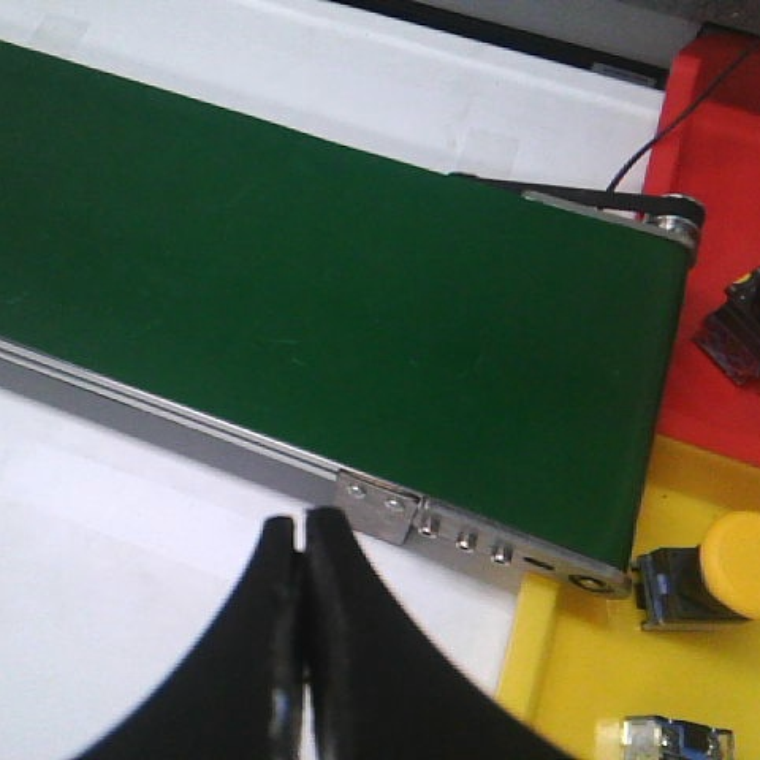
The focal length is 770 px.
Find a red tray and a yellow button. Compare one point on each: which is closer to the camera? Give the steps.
Red tray: pixel (737, 157), depth ≈ 44.4 cm
Yellow button: pixel (754, 562), depth ≈ 27.2 cm
Comparison: 27.2 < 44.4
Closer to the camera: yellow button
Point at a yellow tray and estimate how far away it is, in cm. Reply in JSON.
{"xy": [581, 668], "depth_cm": 32.9}
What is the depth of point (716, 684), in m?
0.326
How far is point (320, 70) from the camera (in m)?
0.477
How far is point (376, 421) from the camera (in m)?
0.306
